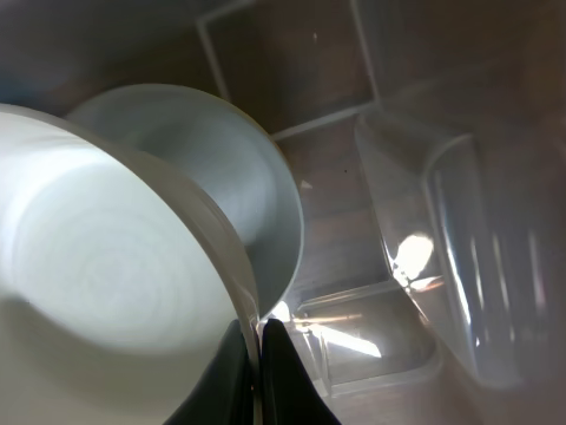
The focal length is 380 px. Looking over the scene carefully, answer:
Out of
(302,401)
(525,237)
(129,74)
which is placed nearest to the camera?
(302,401)

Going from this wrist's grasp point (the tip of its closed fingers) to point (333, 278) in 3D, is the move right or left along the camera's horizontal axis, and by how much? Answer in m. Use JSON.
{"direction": "right", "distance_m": 0.037}

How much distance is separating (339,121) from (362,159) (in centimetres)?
2.5

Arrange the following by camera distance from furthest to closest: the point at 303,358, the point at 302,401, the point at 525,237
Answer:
the point at 303,358, the point at 525,237, the point at 302,401

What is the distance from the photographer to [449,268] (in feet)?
0.75

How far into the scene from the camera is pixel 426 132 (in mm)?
205

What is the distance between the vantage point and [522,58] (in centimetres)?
19.3

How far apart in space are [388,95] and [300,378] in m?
0.17

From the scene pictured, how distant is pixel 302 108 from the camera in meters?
0.20

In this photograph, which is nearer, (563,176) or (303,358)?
(563,176)

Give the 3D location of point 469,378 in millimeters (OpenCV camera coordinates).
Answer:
(118, 105, 252)

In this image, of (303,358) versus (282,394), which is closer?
(282,394)

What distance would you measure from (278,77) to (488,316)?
0.19 meters

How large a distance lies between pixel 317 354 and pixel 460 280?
9.8cm

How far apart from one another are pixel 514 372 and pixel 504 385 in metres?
0.01

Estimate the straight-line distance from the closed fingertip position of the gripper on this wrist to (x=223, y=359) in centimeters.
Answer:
2.1

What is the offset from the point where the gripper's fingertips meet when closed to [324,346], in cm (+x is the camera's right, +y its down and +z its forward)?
(3.4, 5.1, 15.2)

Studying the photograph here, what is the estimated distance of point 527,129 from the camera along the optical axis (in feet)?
0.67

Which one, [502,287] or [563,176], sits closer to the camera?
[563,176]

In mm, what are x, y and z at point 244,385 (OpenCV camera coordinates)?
(-7, 33, 73)

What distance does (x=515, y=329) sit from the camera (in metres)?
0.24

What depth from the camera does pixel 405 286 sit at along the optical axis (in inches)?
9.13

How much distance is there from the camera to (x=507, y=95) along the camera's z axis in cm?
19.8

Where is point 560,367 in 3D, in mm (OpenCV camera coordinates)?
(169, 95, 247)

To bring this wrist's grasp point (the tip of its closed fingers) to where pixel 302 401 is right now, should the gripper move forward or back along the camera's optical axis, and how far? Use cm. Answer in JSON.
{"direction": "back", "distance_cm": 3.3}

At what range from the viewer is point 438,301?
235 millimetres

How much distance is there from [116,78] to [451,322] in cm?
23.9
